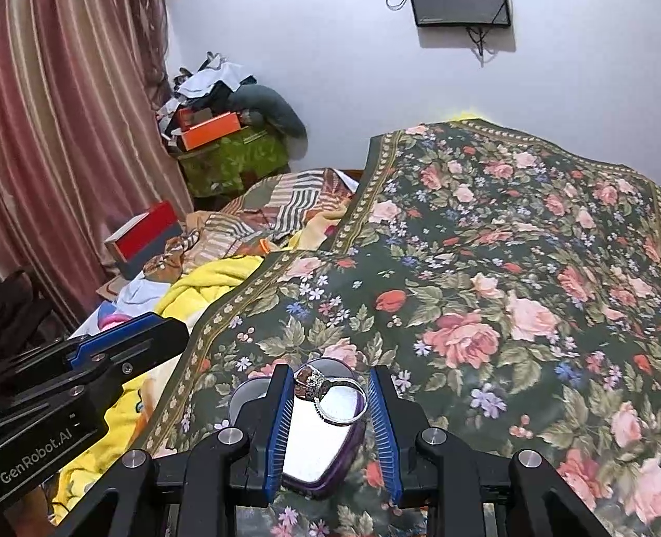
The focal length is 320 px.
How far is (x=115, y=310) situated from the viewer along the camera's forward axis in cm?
72.4

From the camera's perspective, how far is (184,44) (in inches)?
59.15

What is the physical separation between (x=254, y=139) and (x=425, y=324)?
1.479 m

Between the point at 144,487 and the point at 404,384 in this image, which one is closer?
the point at 144,487

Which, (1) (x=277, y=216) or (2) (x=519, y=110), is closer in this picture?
(1) (x=277, y=216)

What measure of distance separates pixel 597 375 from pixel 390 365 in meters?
0.173

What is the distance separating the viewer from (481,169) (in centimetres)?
58.8

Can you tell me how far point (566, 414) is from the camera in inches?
6.55

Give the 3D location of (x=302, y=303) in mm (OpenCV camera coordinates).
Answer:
(-29, 35, 322)

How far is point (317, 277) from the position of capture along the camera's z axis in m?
0.341

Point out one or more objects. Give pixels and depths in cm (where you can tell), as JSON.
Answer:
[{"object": "spread", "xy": [519, 265], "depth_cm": 33.4}, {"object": "silver ring", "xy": [340, 400]}]

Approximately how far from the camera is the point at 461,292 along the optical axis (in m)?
0.270

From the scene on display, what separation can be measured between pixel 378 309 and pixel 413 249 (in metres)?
0.222

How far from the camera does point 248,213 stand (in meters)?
1.020

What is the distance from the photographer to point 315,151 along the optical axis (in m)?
1.663

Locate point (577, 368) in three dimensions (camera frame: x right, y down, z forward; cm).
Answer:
(18.8, 7.1, 18.2)

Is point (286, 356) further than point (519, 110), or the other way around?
point (519, 110)

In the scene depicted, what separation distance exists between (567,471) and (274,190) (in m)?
1.083
